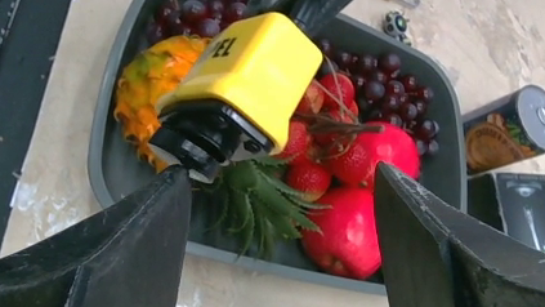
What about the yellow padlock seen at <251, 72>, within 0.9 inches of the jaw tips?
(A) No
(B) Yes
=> A
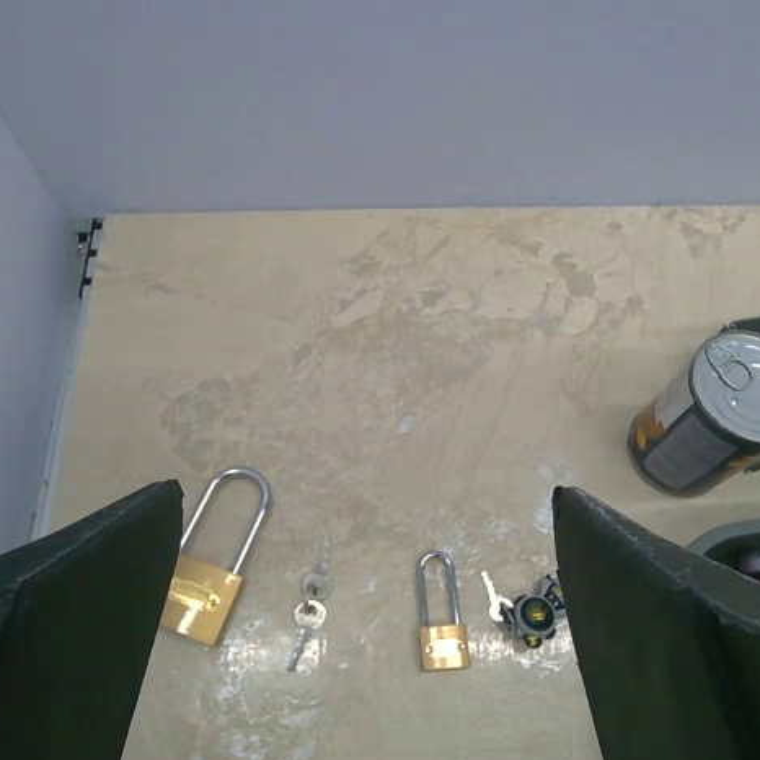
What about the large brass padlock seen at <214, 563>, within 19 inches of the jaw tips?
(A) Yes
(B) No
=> A
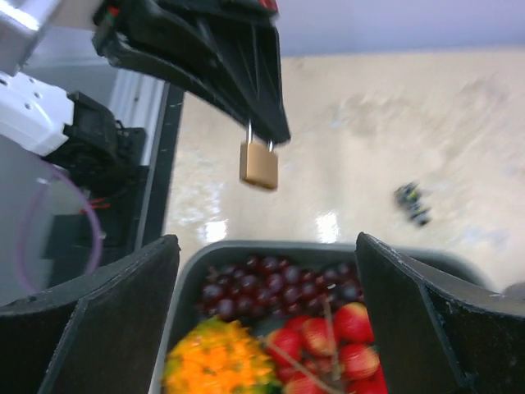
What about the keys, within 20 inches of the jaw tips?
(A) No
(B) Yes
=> B
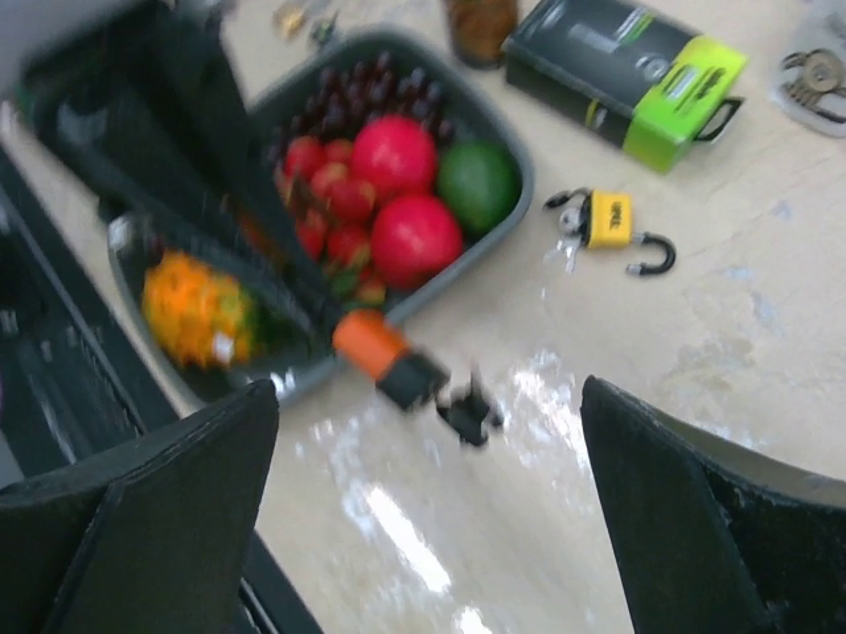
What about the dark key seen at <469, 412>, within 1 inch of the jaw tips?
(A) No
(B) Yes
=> A
